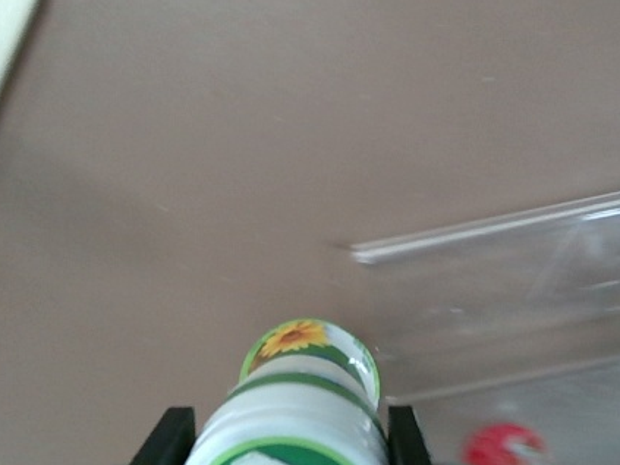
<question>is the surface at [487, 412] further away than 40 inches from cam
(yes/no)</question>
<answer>No.</answer>
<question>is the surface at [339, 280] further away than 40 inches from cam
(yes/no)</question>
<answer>No.</answer>
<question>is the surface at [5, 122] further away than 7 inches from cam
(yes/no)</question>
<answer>Yes.</answer>
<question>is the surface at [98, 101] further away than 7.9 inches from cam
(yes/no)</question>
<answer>Yes.</answer>
